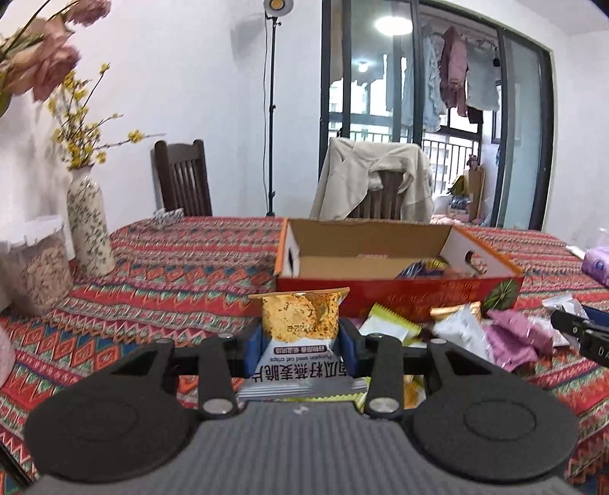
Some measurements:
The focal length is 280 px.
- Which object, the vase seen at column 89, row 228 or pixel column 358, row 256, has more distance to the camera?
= pixel column 358, row 256
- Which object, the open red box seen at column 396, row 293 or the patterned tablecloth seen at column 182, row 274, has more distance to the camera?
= patterned tablecloth
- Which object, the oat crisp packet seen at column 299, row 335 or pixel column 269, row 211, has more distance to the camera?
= pixel column 269, row 211
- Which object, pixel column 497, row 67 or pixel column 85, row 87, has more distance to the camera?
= pixel column 497, row 67
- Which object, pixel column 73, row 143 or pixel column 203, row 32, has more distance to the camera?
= pixel column 203, row 32
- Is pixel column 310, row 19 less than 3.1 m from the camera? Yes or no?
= yes
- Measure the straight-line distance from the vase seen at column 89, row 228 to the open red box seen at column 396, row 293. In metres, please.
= 0.464
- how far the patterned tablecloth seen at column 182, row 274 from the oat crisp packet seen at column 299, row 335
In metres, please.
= 0.359
